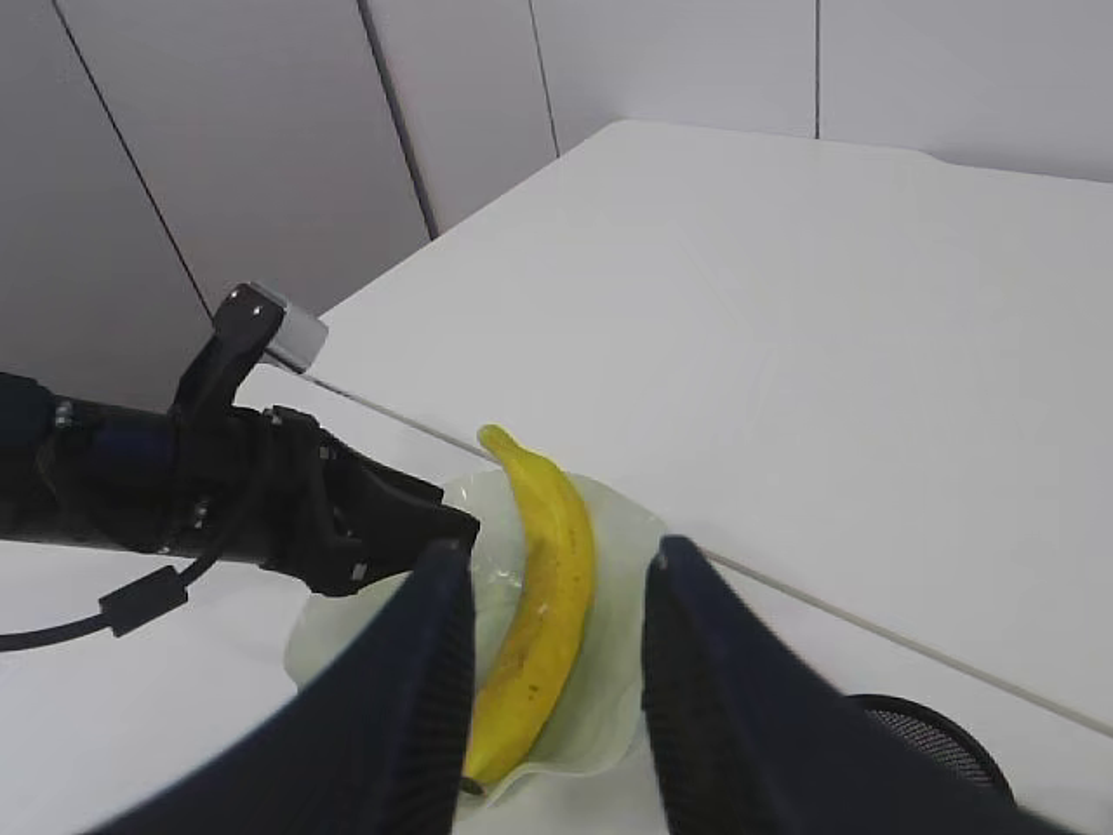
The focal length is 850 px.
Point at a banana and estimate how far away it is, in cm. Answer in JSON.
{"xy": [539, 609], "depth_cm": 47.3}
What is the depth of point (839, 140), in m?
0.989
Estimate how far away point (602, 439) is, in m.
0.648
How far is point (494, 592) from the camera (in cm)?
53.9
